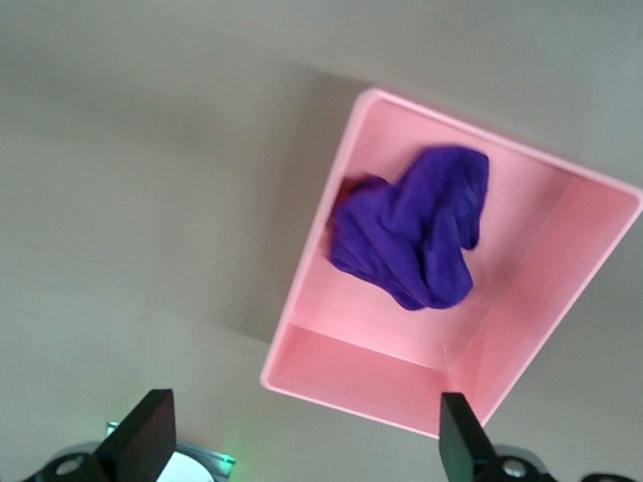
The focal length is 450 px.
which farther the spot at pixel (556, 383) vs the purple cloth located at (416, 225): The spot at pixel (556, 383).
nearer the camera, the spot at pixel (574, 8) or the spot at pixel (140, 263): The spot at pixel (574, 8).
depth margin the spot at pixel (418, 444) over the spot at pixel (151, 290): 8.6 cm.
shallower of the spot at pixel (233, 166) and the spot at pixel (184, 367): The spot at pixel (233, 166).
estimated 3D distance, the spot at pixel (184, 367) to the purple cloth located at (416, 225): 37.2 cm.
